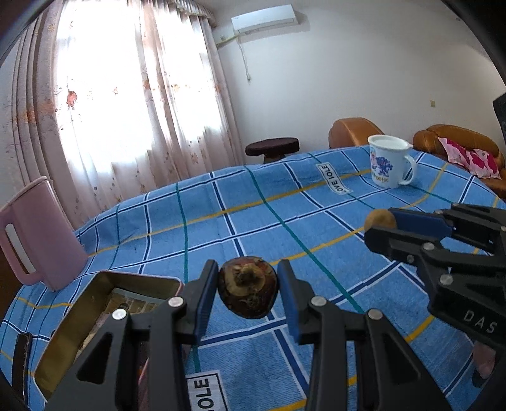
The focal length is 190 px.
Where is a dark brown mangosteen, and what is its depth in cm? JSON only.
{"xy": [248, 292], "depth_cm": 10.2}
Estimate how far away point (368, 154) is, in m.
0.398
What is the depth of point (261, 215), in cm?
32.6
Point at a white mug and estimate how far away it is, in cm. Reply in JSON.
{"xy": [389, 164], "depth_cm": 29.7}
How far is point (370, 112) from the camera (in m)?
1.770
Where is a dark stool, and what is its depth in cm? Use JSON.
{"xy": [272, 149], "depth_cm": 193.1}
